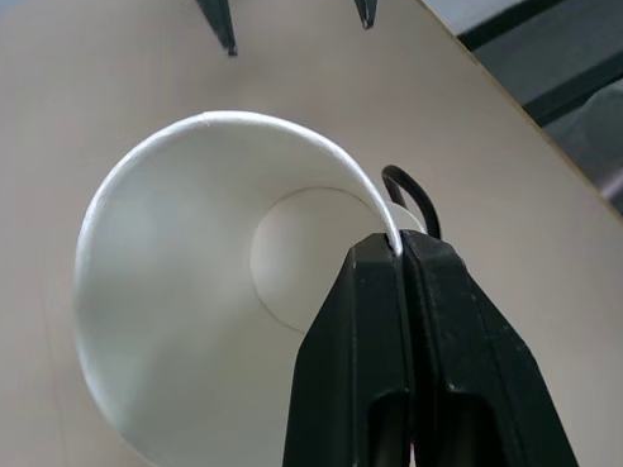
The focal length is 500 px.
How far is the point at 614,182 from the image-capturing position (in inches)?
17.64

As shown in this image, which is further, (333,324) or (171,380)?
(171,380)

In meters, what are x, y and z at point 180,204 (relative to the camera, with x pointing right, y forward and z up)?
(-0.028, 0.111, 0.006)

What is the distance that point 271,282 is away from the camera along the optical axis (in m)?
0.160

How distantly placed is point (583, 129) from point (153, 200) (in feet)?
1.551

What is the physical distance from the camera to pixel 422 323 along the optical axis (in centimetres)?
6.7

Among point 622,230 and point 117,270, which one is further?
point 622,230

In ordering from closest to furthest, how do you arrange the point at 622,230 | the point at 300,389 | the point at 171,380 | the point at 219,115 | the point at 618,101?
the point at 300,389
the point at 219,115
the point at 171,380
the point at 622,230
the point at 618,101

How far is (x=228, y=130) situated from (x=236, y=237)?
0.063m

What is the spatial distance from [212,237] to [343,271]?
0.224 ft

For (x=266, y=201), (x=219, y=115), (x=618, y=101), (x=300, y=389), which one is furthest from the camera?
(x=618, y=101)

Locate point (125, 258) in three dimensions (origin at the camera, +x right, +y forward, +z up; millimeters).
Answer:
(-38, 104, -5)

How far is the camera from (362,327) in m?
0.065

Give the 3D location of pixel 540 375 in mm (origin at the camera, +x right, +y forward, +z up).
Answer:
(28, 61, -18)

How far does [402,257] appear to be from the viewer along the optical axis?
8.2 cm

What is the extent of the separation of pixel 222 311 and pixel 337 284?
7.7 cm

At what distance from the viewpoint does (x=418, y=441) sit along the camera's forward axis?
0.067m

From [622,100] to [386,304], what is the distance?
460mm

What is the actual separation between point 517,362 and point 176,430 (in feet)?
0.233

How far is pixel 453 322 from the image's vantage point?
0.216 feet

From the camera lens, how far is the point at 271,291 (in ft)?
0.526

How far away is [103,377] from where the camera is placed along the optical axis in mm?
101

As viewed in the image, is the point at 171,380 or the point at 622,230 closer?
the point at 171,380
